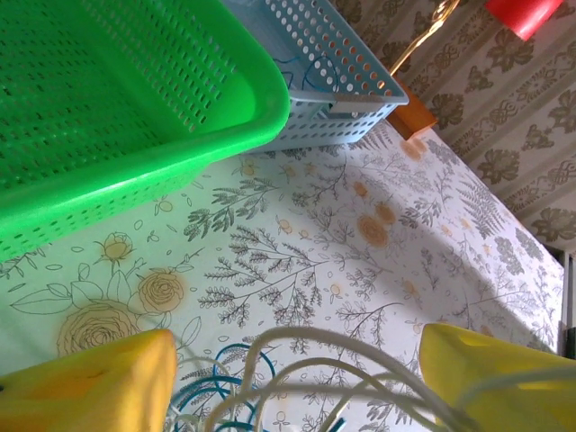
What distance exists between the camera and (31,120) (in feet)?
0.754

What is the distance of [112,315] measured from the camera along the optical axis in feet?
0.637

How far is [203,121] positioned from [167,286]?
13.3 centimetres

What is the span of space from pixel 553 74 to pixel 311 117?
47.5cm

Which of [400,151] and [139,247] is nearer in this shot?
[139,247]

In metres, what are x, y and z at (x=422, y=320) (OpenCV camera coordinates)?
(0.122, 0.097, 0.323)

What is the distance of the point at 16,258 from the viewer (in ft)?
0.608

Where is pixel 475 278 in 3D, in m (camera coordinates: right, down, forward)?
(0.218, 0.073, 0.412)

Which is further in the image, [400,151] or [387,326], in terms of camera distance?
[400,151]

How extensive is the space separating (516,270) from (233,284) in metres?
0.424

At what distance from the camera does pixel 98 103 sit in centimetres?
26.5

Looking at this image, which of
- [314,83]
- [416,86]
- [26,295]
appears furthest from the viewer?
[416,86]

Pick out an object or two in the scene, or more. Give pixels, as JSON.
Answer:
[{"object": "cream cable", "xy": [311, 333]}, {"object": "blue cable", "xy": [209, 380]}]

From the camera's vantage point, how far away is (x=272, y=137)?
0.205 metres

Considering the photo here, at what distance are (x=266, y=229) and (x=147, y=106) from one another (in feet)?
0.462

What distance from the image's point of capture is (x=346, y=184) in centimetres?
38.5

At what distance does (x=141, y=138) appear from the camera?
0.880ft

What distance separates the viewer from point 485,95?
1.999 ft
